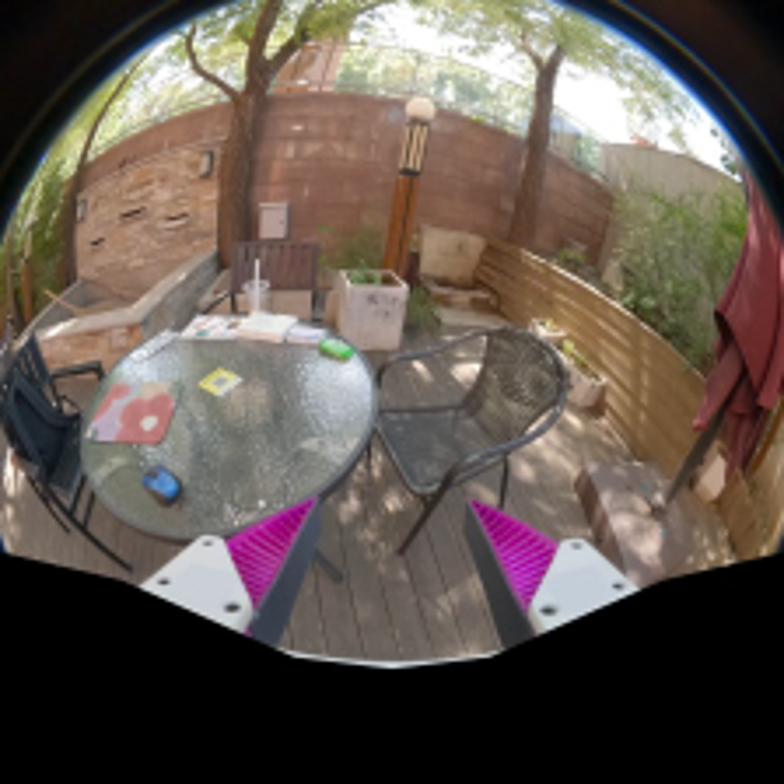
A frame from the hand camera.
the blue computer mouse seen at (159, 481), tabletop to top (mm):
32
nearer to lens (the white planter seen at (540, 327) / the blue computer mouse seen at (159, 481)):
blue computer mouse
